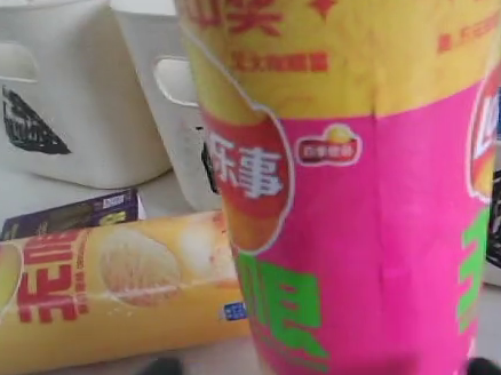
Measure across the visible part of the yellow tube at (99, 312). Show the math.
Real span ≈ 6.6 cm
Endpoints: (86, 228), (107, 360)
Span in pixels = √((107 - 86)² + (360 - 228)²) = 134 px
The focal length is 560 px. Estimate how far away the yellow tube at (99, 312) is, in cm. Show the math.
Distance from the camera = focal length × real span / span in pixels = 560 × 6.6 / 134 = 27.6 cm
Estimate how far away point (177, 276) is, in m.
0.265
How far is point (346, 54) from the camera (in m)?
0.093
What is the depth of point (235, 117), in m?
0.107
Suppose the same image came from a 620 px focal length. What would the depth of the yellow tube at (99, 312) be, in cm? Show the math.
Distance from the camera = focal length × real span / span in pixels = 620 × 6.6 / 134 = 30.5 cm
